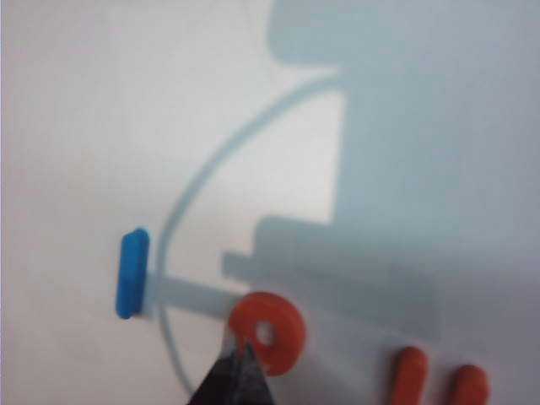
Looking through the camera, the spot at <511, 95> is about 8.6 centimetres away.
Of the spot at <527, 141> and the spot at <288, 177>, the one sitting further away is the spot at <288, 177>.
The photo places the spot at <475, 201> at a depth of 9.2 centimetres.
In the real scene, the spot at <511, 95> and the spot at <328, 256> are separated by 5.9 centimetres, point to point.
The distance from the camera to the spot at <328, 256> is 10.9 centimetres.
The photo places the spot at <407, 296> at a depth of 10.3 centimetres.
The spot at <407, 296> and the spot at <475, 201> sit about 3.0 centimetres from each other.
